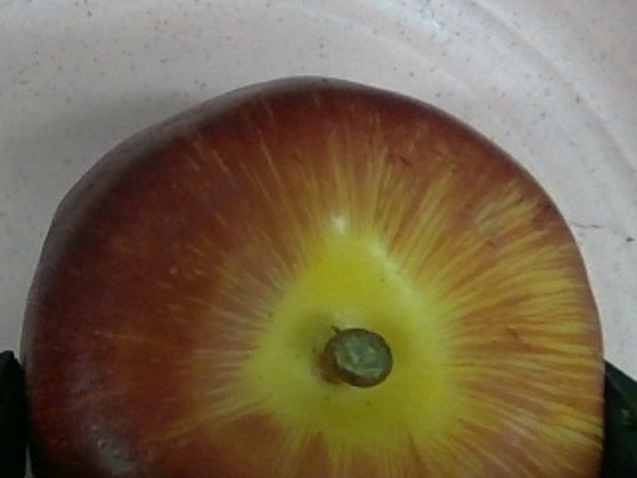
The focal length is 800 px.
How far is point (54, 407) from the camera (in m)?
0.09
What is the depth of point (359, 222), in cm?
8.7
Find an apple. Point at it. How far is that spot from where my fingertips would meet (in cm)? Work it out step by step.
Where the fingertips would meet: at (296, 383), depth ≈ 10.2 cm
Apple: at (311, 331), depth ≈ 8.4 cm
Ahead = object depth − fingertip depth = 8.4 − 10.2 = -1.8 cm
Right of the fingertips ≈ 0.0 cm
Down from the fingertips ≈ -0.9 cm
Distance = √(ahead² + right² + down²) = √((-1.8)² + 0.0² + (-0.9)²) = 2.0 cm
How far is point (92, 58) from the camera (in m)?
0.15
